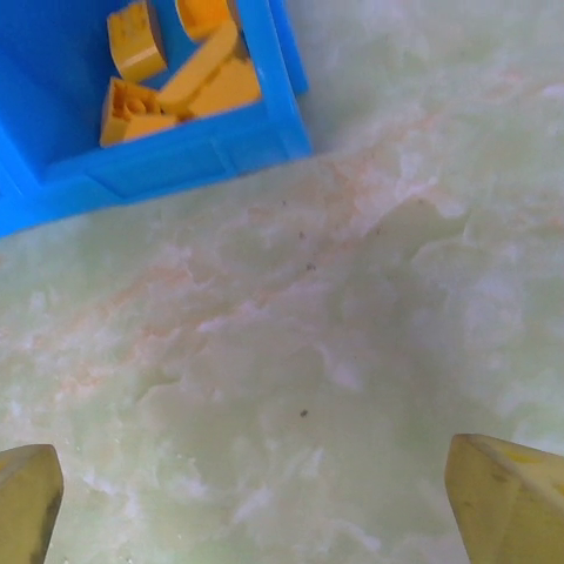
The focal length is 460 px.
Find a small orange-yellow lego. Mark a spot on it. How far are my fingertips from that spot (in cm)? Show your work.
Where the fingertips would meet: at (252, 462), depth ≈ 9.3 cm
Small orange-yellow lego: at (138, 55), depth ≈ 30.6 cm
Ahead = object depth − fingertip depth = 30.6 − 9.3 = 21.3 cm
Right of the fingertips ≈ -7.3 cm
Down from the fingertips ≈ -18.9 cm
Distance = √(ahead² + right² + down²) = √(21.3² + (-7.3)² + (-18.9)²) = 29.4 cm
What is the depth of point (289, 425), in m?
0.21
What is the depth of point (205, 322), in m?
0.24
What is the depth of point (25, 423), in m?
0.27
